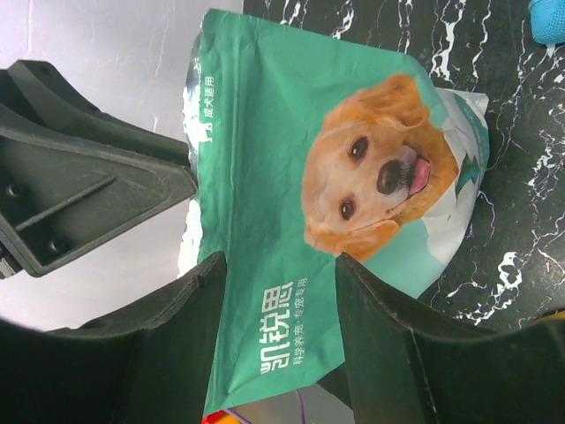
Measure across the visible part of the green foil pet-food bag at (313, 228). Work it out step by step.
True size ≈ 21.6 cm
Edge pixels: (280, 393), (352, 44)
Size in the image = √((352 − 280)² + (393 − 44)²) = 356 px
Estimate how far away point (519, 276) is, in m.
0.381
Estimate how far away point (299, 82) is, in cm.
16.3
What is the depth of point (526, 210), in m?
0.368
